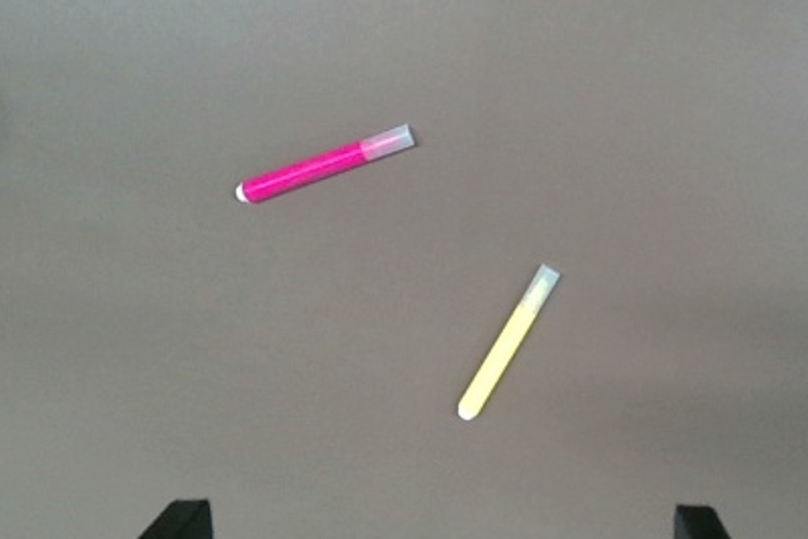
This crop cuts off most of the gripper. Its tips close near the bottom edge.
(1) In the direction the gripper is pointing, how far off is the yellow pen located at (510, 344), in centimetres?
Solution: approximately 41.6 centimetres
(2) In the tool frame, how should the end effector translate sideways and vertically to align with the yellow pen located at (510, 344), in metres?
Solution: 0.019 metres to the right, then 0.067 metres down
